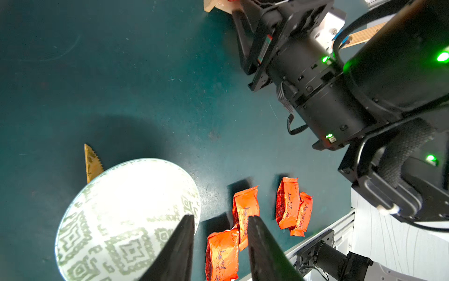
Q: Report the 3D vector pointing from the gripper's fingertips to the red sachet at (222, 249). Axes: x right, y up, z forward. Units: m.
A: (0.000, -0.109, 0.142)
